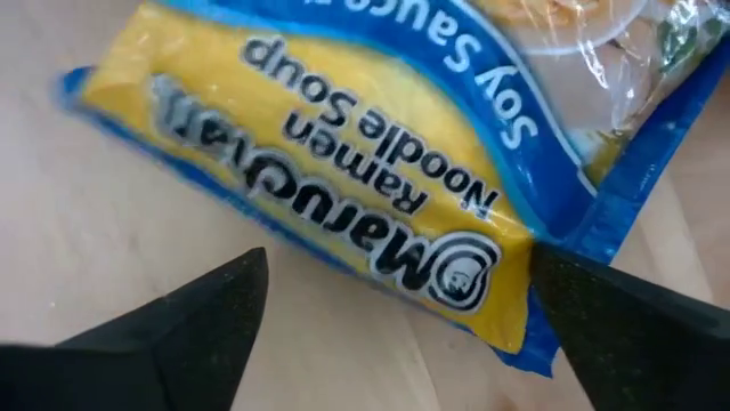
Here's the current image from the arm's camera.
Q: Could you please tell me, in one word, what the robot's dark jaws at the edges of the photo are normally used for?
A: Gripping
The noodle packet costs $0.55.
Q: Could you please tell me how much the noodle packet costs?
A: It costs $0.55.
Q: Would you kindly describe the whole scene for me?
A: A blue and yellow packet of Maruchan ramen noodle soup lies on a pale wooden surface, appearing upside down in the view. Two dark gripper jaws reach in from the lower left and lower right, and part of a food picture shows on the packet at the upper right.
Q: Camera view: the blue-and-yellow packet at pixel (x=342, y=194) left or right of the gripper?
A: Horizontally, the blue-and-yellow packet at pixel (x=342, y=194) is offset from the gripper to the left.
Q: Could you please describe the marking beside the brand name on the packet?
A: It is a round emblem with a smiling face in the middle, outlined in black and white.
